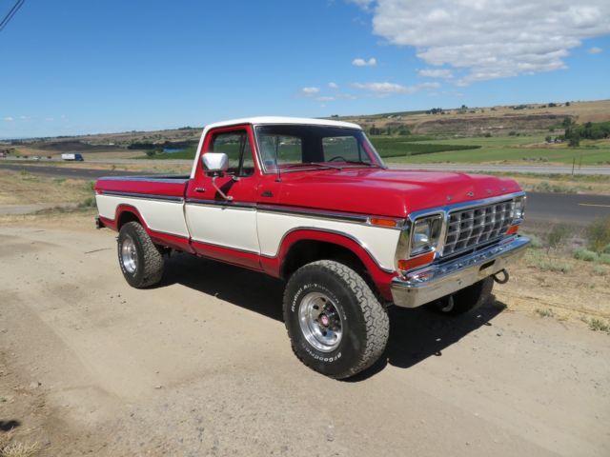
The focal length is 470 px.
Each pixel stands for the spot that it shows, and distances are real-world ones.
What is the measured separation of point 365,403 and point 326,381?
43 centimetres

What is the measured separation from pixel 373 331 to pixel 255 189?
1.68 m

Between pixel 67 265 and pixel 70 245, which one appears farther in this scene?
pixel 70 245

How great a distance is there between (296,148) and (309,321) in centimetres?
178

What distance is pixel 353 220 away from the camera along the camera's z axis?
3451 millimetres

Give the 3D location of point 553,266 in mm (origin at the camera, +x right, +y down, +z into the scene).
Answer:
(3446, 523, 6574)

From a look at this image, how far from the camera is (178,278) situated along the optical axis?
675 centimetres

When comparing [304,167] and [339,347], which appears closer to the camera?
[339,347]

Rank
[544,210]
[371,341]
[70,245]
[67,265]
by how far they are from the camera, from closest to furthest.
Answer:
[371,341] < [67,265] < [70,245] < [544,210]

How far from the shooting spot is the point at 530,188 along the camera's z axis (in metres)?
23.2

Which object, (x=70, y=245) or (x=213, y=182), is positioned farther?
(x=70, y=245)

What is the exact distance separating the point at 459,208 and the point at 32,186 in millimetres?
32534

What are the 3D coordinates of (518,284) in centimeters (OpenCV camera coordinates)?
(271, 70, 599)

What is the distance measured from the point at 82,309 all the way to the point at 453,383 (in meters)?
4.18

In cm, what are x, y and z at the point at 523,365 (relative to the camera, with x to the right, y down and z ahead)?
(182, 114, 393)

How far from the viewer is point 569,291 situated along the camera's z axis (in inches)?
222

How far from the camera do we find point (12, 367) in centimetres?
406

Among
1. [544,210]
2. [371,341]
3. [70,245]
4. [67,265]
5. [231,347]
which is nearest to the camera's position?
[371,341]

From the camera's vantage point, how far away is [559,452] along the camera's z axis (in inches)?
113

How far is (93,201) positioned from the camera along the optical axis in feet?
55.9

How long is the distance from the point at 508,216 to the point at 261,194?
227 centimetres

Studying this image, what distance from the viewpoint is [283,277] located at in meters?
4.33

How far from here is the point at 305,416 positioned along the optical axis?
3250mm
